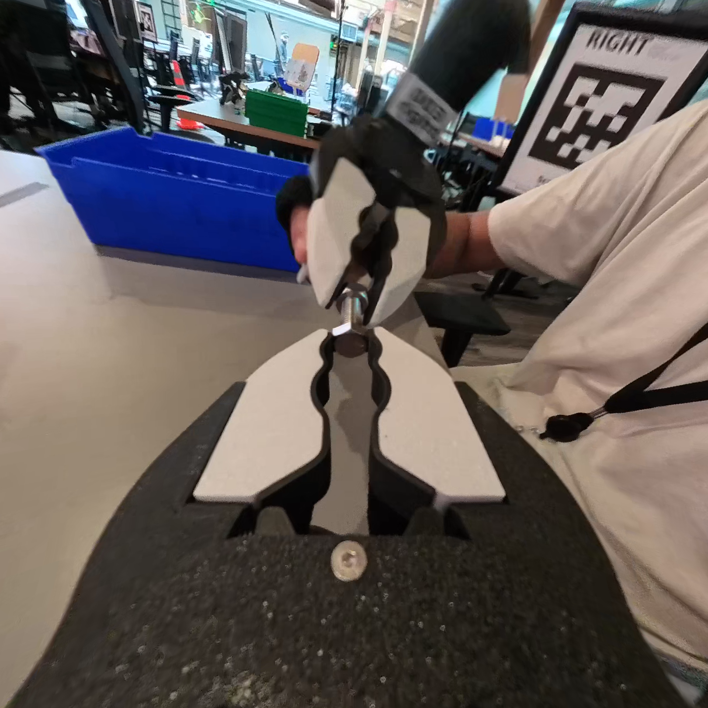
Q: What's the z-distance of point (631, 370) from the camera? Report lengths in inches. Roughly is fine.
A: 12 in
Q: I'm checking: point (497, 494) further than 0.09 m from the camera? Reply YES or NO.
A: NO
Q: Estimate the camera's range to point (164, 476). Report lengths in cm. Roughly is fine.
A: 7 cm
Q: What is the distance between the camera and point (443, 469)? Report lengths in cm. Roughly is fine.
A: 7 cm
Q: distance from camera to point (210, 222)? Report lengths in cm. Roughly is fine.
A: 37 cm
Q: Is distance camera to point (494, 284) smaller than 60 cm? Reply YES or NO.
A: NO
